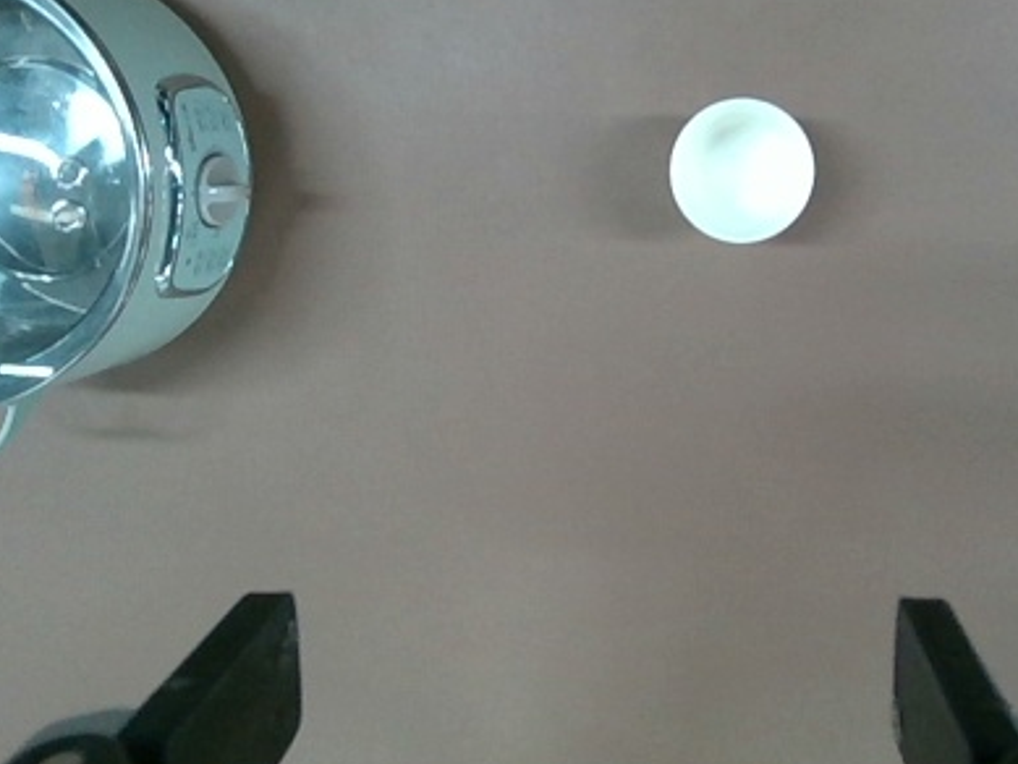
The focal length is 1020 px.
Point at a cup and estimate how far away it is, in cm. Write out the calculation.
Position in the image: (741, 160)
Edge pixels: (741, 98), (741, 242)
Apparent span = 242 - 98 = 144 px
True span: about 8.2 cm
Distance = focal length * true span / apparent span = 1020 * 8.2 / 144 = 58.1 cm
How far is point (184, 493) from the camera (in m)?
0.67
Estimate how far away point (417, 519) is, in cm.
66.9
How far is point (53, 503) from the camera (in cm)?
67.9
